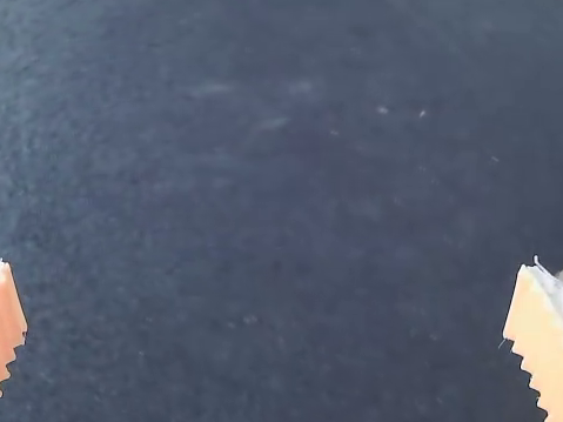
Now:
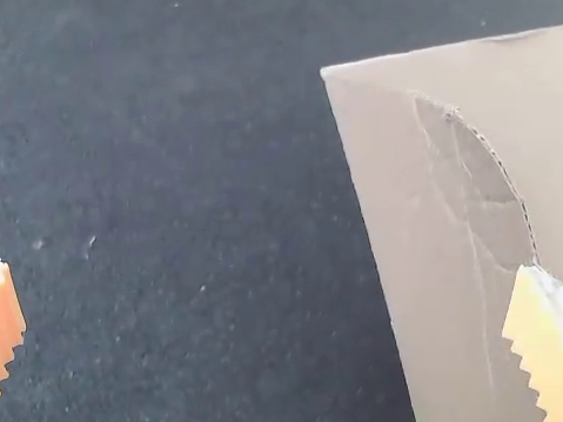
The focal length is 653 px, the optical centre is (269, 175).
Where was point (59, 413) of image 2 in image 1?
[384, 227]
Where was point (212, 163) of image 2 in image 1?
[505, 79]
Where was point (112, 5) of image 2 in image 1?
out of view
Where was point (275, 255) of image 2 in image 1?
[542, 147]
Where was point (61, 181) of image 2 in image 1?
[401, 71]
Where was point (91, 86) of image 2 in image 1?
[421, 12]
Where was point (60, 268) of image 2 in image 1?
[397, 128]
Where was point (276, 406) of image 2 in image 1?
[533, 247]
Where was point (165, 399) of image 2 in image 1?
[461, 228]
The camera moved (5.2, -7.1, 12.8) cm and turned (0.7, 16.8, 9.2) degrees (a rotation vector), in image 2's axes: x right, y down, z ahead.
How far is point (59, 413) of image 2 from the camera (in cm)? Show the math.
Same point in image 1: (384, 227)
Lens distortion: too large to triangulate
Depth by eye: about 25.3 cm
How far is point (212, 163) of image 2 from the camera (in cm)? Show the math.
Same point in image 1: (505, 79)
Lens distortion: too large to triangulate
Depth by eye: about 32.5 cm
